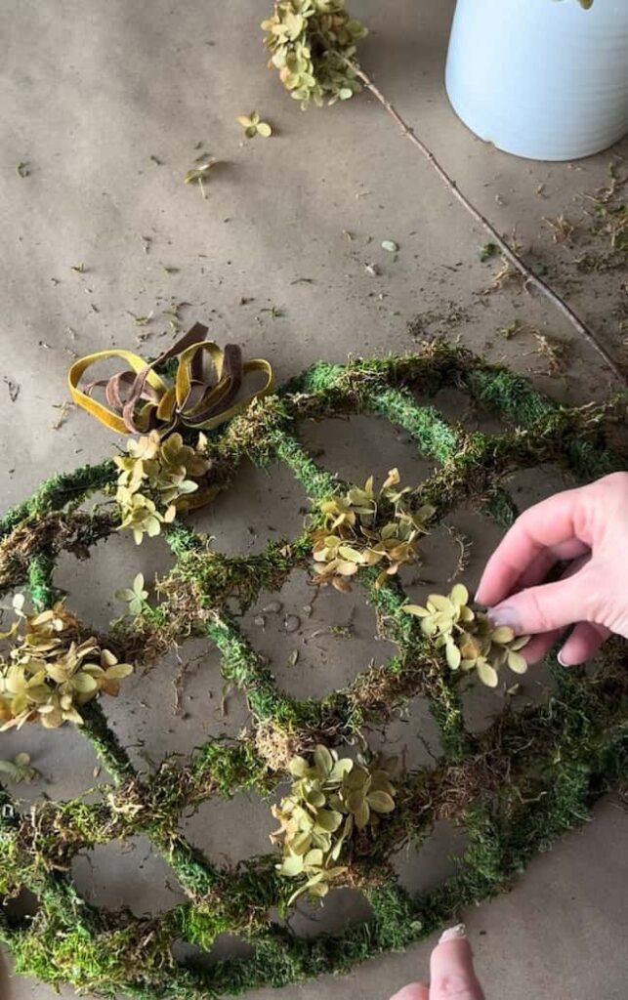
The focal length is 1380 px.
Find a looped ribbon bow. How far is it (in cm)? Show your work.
Position in the image: (176, 399)
Endpoints: (72, 397), (272, 375)
Size in the image = √((272 − 72)² + (397 − 375)²) = 201 px
Actual size ≈ 12.5 cm
Distance from the camera = focal length × actual size ÷ size in the image = 1380 × 12.5 ÷ 201 = 85.8 cm
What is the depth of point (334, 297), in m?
0.949
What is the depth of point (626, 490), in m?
0.708
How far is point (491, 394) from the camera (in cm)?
86.3
